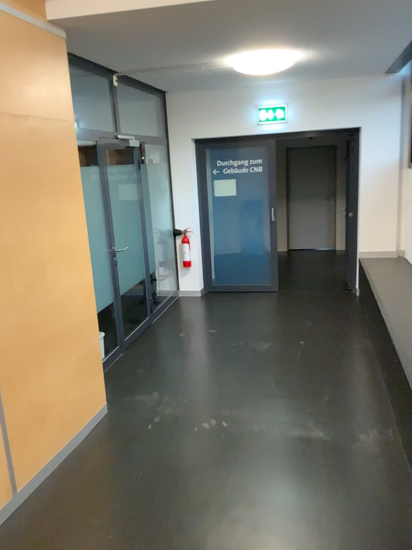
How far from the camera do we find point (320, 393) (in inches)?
151

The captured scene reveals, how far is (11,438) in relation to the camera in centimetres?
261

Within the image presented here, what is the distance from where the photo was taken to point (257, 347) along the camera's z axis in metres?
4.87

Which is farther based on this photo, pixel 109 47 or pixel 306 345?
pixel 306 345

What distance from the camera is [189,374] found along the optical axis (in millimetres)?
4346

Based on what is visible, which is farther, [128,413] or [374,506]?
[128,413]

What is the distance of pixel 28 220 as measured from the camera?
279cm

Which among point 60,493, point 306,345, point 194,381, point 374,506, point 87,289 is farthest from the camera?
point 306,345

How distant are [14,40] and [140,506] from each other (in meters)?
2.46

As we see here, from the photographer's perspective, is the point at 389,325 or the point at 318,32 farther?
the point at 389,325

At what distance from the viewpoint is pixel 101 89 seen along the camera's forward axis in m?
4.63

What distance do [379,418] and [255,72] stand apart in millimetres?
3204

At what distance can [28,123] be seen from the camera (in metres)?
2.77

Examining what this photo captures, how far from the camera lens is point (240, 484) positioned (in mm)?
2757

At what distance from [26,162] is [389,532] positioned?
255 centimetres

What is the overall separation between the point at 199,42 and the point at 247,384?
2.57 meters

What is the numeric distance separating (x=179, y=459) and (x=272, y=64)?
3341mm

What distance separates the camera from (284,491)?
2674mm

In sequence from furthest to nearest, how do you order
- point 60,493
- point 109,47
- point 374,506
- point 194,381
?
point 194,381 > point 109,47 > point 60,493 > point 374,506

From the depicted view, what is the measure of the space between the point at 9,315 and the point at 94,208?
2.09m

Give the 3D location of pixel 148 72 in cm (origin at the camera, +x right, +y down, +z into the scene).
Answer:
(-54, -188, 480)

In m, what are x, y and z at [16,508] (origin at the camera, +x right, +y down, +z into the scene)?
(-0.95, 1.17, 2.58)

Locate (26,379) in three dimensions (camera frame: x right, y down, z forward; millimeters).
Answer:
(-959, 557, 2749)
